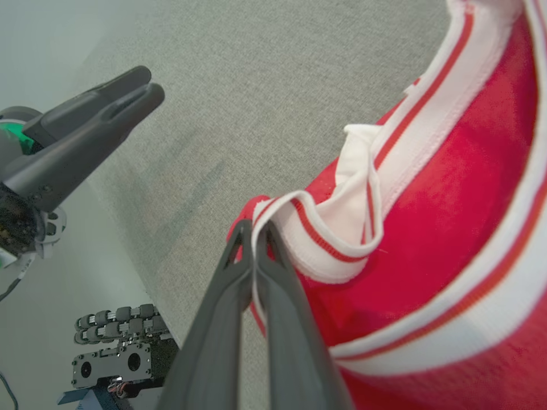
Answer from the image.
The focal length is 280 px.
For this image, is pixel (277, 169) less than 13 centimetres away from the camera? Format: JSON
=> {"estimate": false}
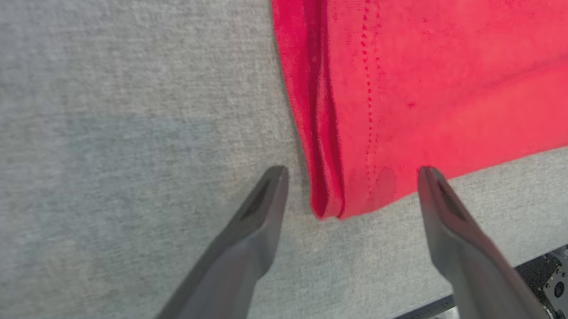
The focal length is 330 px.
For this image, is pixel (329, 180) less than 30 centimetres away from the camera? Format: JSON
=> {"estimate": true}
